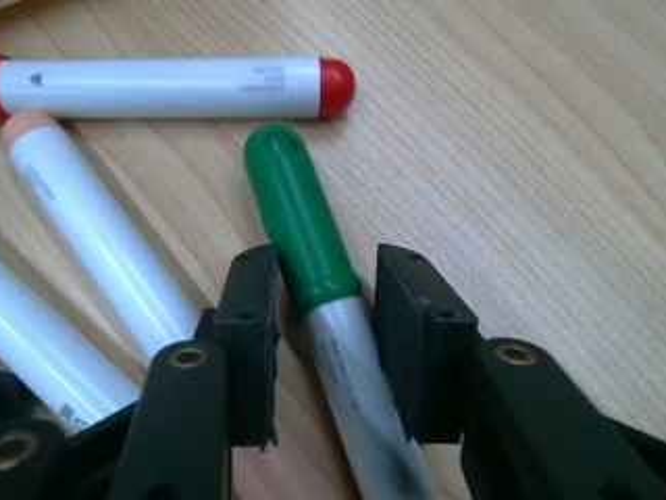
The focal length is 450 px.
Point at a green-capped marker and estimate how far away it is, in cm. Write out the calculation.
Position in the image: (306, 219)
Endpoints: (264, 227), (328, 203)
Size in the image = sqrt((328 - 264)^2 + (227 - 203)^2) = 68 px
Real size: about 1.4 cm
Depth = focal length * real size / size in the image = 450 * 1.4 / 68 = 9.3 cm
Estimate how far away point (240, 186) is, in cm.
12.1
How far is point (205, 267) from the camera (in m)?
0.115
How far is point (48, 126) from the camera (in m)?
0.115
